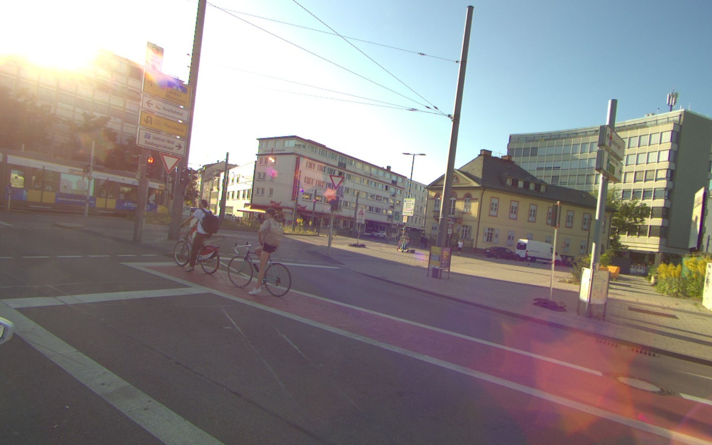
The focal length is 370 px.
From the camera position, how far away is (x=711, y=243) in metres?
73.1

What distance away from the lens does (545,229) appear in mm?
54527

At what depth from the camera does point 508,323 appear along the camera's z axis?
27.1ft

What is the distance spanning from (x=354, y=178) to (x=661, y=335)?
72493 mm

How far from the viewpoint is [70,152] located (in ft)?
150

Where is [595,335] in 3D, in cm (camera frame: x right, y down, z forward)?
(530, 220, 814)

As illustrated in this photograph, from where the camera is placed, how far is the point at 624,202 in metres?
69.3

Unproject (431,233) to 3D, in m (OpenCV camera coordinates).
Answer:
(10.77, 0.11, 53.22)

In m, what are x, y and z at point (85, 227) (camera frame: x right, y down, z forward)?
(-12.51, -0.24, 16.83)

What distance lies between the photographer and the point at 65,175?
25.5m

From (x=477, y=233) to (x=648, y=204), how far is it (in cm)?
3882

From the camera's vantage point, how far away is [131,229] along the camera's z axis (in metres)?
19.3

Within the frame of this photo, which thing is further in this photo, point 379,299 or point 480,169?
point 480,169

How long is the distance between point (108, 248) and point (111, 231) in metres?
6.68

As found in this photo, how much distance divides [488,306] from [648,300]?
10291 millimetres

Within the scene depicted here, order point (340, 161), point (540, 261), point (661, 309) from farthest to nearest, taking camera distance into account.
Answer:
point (340, 161) → point (540, 261) → point (661, 309)

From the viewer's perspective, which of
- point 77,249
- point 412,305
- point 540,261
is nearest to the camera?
point 412,305

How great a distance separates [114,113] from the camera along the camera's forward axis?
1924 inches

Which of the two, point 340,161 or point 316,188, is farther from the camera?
point 340,161

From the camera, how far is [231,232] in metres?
27.8

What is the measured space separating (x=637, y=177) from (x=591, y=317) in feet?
245

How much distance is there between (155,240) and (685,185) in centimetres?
8290

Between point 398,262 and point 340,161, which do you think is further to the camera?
point 340,161
